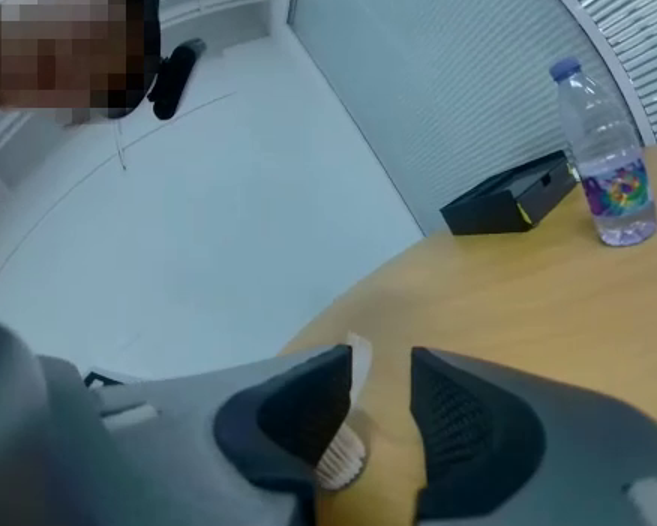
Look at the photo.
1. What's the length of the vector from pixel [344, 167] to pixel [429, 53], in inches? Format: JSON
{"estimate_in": 33.8}
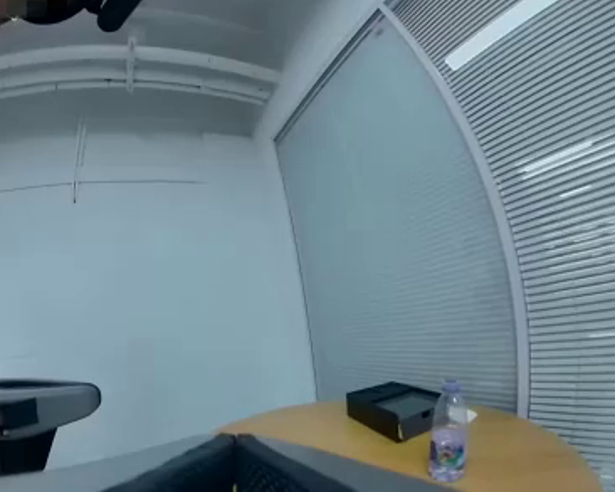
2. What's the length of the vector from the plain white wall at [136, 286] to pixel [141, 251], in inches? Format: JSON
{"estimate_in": 8.9}
